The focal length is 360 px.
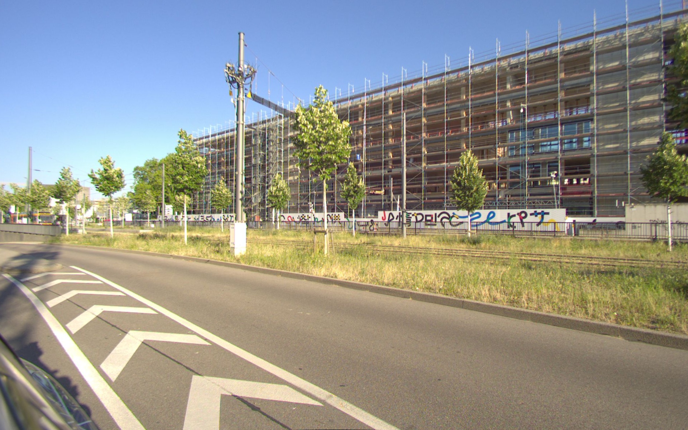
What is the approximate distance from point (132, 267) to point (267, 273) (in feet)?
17.5

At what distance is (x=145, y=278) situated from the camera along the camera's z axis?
9271 millimetres

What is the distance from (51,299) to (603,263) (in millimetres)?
16757

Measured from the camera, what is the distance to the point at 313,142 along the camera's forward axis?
12.9 metres

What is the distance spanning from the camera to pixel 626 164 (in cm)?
3511

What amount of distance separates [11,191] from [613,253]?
59.7 meters

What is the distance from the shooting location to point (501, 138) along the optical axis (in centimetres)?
4489

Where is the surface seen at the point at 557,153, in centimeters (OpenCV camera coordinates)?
(2380, -638, 3887)

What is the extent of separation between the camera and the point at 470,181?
2409 centimetres

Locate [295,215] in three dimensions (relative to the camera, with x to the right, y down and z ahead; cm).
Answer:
(-717, 22, 5951)

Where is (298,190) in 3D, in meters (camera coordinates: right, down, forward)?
(-7.23, -4.01, 63.75)

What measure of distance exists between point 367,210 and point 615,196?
2991cm

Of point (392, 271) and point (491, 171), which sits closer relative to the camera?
point (392, 271)

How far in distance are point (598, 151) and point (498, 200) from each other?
34.4ft

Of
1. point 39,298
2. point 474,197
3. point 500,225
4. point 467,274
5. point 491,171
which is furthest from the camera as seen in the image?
point 491,171

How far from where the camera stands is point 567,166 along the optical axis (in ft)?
139

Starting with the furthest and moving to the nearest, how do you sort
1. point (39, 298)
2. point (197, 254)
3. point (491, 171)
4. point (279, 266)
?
point (491, 171) > point (197, 254) > point (279, 266) > point (39, 298)

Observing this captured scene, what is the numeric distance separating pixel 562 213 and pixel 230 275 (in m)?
32.6

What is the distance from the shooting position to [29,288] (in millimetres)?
8124

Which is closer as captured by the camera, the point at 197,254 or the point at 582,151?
the point at 197,254

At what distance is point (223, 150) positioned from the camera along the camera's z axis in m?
79.8

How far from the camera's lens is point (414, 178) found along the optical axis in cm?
5484

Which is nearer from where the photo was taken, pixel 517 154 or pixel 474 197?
pixel 474 197
